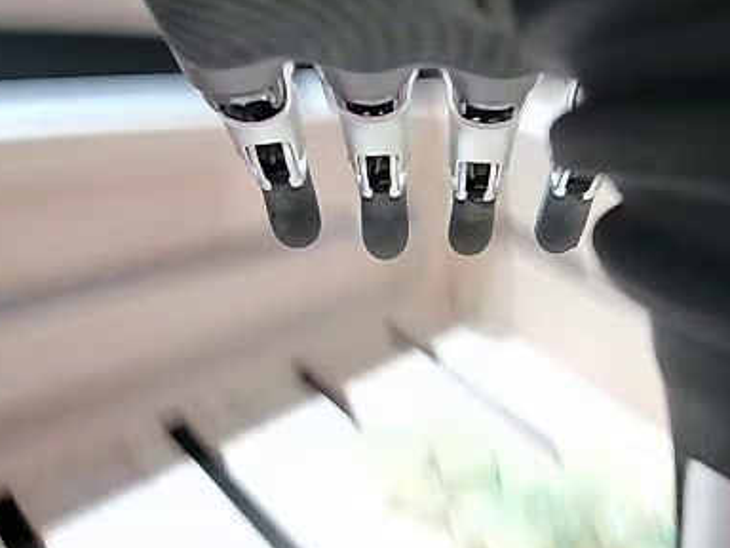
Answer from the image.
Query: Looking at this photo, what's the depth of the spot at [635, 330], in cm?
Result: around 34.2 cm
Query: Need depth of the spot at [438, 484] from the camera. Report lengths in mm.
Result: around 246 mm
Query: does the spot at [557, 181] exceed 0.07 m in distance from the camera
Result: yes
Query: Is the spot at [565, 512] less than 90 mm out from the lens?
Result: no
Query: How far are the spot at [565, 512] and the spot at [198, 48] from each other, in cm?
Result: around 21.3 cm
